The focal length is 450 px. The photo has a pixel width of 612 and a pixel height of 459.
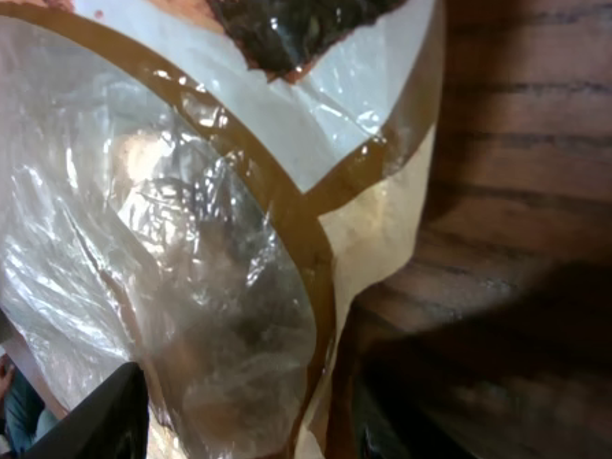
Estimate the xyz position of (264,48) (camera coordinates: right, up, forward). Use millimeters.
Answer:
(-6, 28, 67)

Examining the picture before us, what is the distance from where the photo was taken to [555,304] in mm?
65

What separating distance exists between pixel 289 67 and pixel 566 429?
7.0cm

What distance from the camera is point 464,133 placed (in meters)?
0.063

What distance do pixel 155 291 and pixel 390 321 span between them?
0.152ft

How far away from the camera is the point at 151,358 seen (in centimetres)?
9.3

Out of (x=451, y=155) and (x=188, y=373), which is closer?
(x=451, y=155)

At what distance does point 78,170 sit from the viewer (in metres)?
0.090

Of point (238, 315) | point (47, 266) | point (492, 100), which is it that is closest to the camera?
point (492, 100)

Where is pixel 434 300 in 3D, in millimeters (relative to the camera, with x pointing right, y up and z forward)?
(21, -12, 78)

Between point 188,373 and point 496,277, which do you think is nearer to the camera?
point 496,277

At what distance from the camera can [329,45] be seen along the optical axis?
64mm

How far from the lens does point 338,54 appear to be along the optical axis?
0.208 feet

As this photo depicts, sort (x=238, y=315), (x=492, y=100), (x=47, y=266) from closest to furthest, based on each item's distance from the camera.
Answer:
(x=492, y=100)
(x=238, y=315)
(x=47, y=266)

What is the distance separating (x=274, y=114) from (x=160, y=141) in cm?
2.4

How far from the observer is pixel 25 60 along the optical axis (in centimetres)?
8.6

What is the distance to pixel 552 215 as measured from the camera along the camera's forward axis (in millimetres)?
60

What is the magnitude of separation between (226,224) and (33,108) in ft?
0.170

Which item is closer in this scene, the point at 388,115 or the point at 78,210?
the point at 388,115

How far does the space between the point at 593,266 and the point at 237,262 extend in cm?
5.3

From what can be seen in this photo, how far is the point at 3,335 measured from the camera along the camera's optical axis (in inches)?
19.22

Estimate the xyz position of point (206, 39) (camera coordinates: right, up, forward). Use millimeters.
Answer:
(-16, 30, 69)

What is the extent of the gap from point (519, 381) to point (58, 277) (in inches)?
3.94
